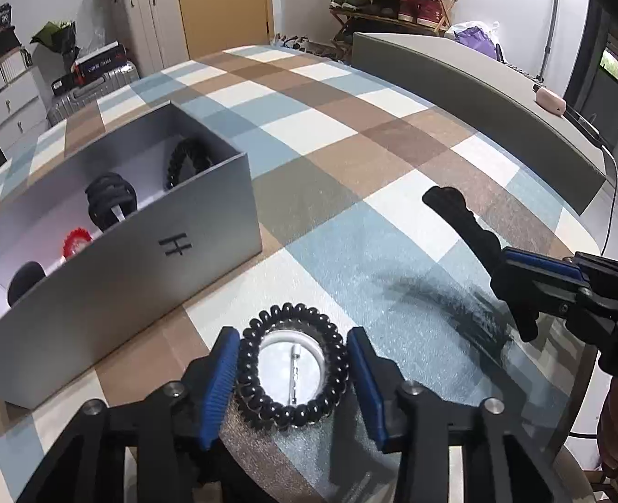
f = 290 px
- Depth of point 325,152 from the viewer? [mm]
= 216
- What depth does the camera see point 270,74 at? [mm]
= 334
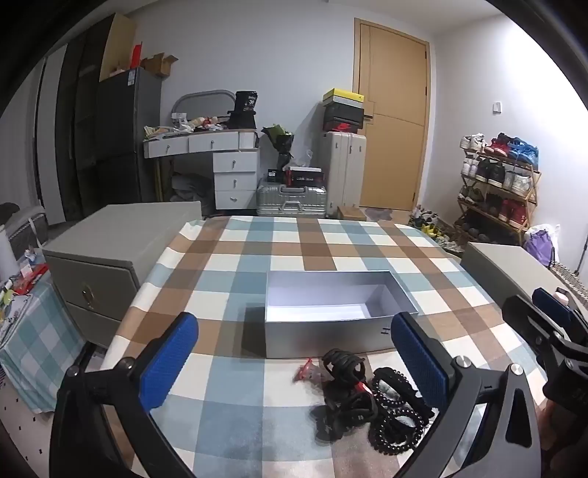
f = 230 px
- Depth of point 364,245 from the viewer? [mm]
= 531
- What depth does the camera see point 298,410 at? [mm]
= 190
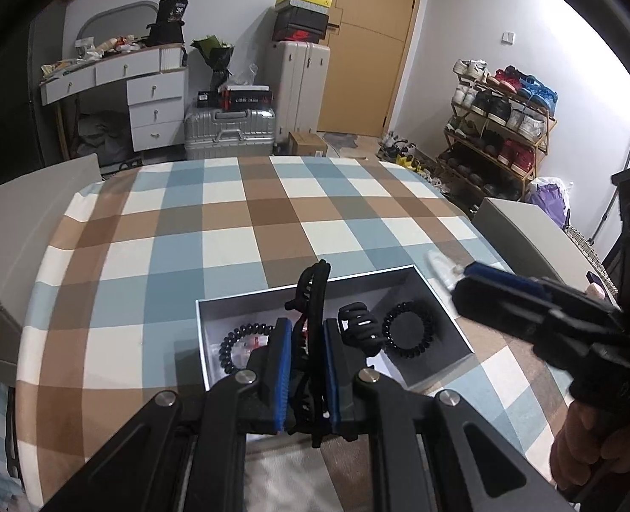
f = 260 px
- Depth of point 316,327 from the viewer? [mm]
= 114
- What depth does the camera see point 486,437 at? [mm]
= 47
